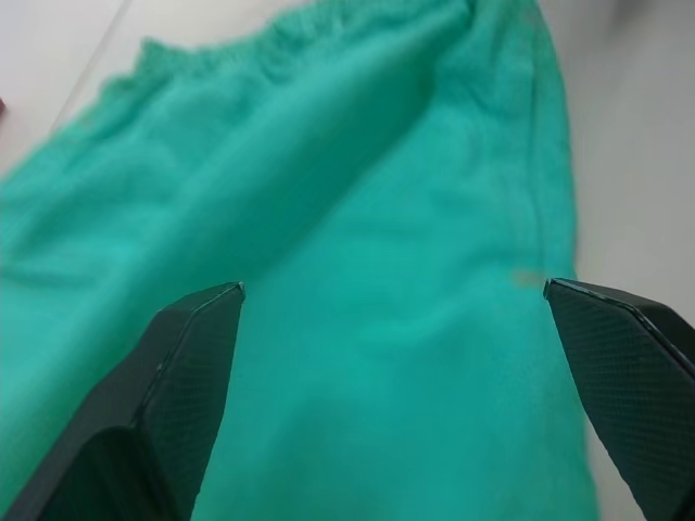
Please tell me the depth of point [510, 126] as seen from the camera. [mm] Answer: 184 mm.
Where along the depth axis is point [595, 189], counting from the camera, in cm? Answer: 16.1 cm.
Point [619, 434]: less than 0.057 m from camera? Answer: No.
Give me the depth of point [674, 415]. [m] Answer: 0.062 m.
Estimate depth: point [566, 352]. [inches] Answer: 3.7 in.
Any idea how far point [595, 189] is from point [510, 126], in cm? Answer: 4.5 cm.
